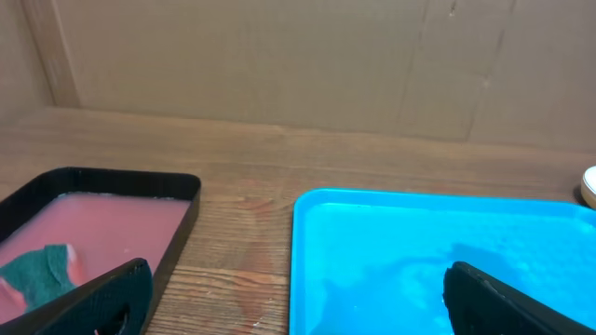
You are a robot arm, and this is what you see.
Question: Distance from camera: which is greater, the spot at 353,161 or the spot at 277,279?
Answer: spot at 353,161

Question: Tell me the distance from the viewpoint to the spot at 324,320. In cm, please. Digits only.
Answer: 25.5

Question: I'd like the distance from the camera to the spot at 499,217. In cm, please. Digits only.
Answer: 39.3

